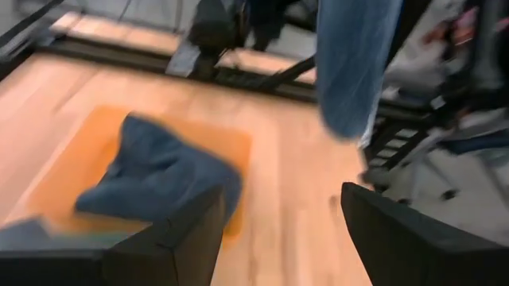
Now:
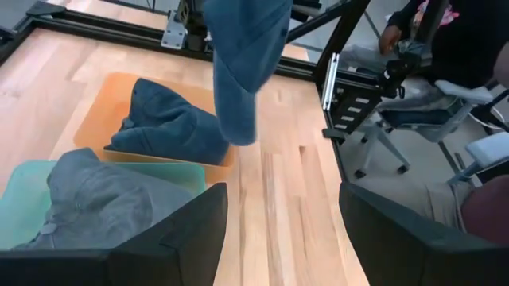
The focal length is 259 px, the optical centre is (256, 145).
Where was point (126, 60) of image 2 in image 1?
[127, 88]
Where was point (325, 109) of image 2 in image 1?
[363, 146]
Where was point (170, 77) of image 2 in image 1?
[175, 107]
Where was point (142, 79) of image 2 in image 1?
[131, 115]
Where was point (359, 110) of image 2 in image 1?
[404, 143]
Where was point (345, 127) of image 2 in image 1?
[383, 162]
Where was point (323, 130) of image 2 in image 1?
[362, 175]
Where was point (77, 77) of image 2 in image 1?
[67, 108]
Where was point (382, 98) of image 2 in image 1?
[434, 128]
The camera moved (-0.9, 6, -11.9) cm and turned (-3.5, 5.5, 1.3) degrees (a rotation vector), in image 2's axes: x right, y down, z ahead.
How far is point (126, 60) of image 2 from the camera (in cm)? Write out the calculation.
Same point in image 1: (127, 88)
Lens distortion: small
With the camera's turn undone = (127, 88) rotated by (3.5, -5.5, -1.3) degrees = (90, 71)
Shift in x = 90 - 126 = -36 px
Pixels from centre = 90 - 256 = -166 px
Depth = (focal length * move right - pixels from centre * move ahead) / shift = (259 * (-0.9) - (-166) * (-11.9)) / (-36) = (-233.1 - 1975.4) / (-36) = -2208.5 / (-36) = 61.3 cm
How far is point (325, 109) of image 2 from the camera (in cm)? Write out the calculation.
Same point in image 1: (363, 146)
Lens distortion: small
With the camera's turn undone = (363, 146) rotated by (3.5, -5.5, -1.3) degrees = (335, 128)
Shift in y = 128 - 109 = 19 px
Pixels from centre = 128 - 145 = -17 px
Depth = (focal length * move down - pixels from centre * move ahead) / shift = (259 * 6 - (-17) * (-11.9)) / 19 = (1554 - 202.3) / 19 = 1351.7 / 19 = 71.1 cm
